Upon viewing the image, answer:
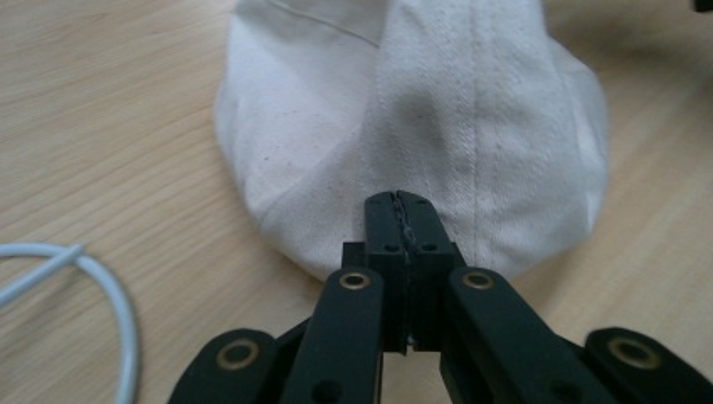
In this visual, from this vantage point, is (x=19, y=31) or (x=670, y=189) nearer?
(x=670, y=189)

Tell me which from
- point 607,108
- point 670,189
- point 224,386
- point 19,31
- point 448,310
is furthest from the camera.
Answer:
point 19,31

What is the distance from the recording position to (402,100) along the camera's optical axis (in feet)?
0.321

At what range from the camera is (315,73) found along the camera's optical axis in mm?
190

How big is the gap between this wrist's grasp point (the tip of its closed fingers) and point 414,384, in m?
0.058

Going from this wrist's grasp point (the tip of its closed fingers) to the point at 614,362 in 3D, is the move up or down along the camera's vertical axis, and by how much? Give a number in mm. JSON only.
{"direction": "down", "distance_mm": 18}

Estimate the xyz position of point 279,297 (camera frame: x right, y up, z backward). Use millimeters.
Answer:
(-30, -38, -143)

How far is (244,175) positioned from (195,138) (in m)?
0.063

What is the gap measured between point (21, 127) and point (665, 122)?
35.4 cm

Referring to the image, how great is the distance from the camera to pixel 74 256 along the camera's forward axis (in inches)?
5.93

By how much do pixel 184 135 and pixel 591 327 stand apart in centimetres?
20.7

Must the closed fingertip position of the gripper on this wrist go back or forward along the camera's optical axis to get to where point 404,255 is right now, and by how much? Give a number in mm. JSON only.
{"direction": "back", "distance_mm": 34}

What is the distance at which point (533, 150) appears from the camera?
0.101m

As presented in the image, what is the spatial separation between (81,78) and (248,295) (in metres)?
0.193

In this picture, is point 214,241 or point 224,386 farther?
point 214,241

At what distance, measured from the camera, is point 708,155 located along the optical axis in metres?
0.178

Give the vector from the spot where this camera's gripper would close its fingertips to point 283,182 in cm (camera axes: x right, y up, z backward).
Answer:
(-3.8, 1.4, -2.6)

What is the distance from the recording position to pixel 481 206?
10.4 centimetres

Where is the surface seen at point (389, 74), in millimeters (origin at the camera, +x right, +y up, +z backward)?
(9, 34, -97)

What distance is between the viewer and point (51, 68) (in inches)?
9.26

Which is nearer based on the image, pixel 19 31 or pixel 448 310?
pixel 448 310

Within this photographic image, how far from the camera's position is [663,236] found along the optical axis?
6.04 inches

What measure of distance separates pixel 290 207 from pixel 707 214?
0.592 ft

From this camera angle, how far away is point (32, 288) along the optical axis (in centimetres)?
14.7

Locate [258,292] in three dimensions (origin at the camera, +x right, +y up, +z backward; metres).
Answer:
(-0.039, -0.036, -0.145)

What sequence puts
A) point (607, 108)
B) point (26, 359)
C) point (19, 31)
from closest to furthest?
point (26, 359) < point (607, 108) < point (19, 31)

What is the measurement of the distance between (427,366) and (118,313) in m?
0.117
